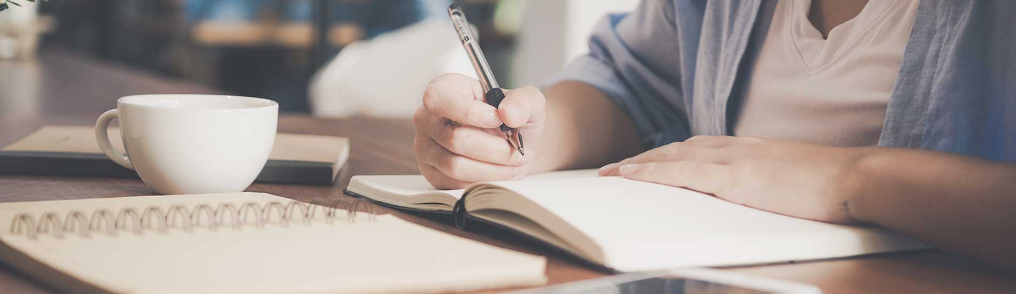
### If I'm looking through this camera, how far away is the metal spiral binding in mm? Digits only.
622

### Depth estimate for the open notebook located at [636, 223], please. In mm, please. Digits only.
621

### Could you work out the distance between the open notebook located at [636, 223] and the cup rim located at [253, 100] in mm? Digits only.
278

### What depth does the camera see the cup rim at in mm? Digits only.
777

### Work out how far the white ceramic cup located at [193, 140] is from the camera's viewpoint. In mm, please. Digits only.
717

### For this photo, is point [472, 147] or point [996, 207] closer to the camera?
point [996, 207]

